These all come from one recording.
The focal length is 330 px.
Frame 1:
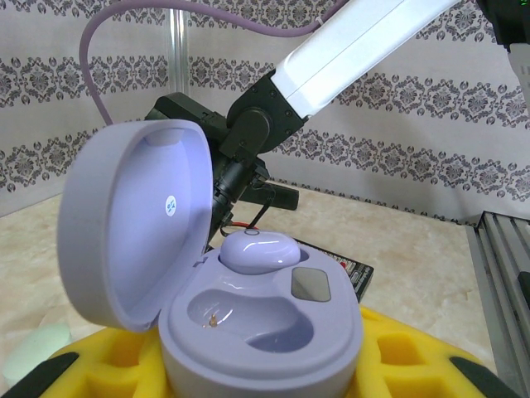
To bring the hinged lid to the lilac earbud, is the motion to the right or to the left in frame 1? right
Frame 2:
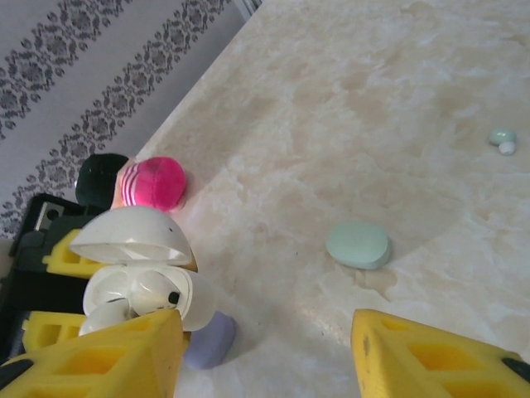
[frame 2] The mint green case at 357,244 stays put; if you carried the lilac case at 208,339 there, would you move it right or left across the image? right
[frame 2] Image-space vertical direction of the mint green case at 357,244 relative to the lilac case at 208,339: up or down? up
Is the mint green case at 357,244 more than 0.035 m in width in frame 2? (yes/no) yes
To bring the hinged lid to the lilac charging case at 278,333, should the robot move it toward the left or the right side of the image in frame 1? right
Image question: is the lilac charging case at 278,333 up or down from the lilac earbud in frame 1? down
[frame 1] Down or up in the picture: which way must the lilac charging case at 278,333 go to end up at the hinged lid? up
